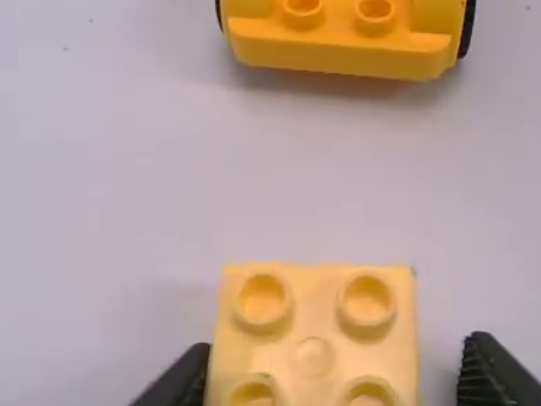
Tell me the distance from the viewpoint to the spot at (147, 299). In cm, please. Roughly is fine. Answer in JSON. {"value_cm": 12}
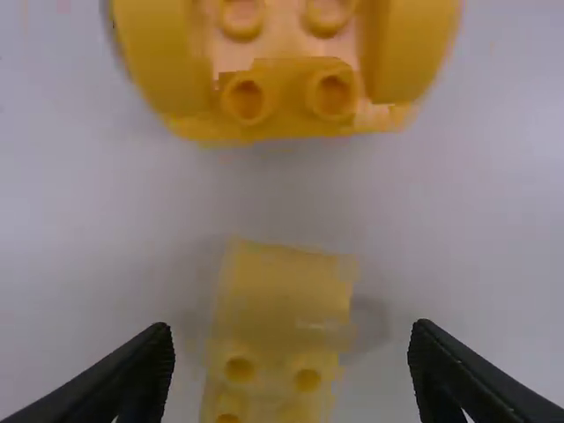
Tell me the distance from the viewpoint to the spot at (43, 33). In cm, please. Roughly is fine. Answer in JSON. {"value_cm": 8}
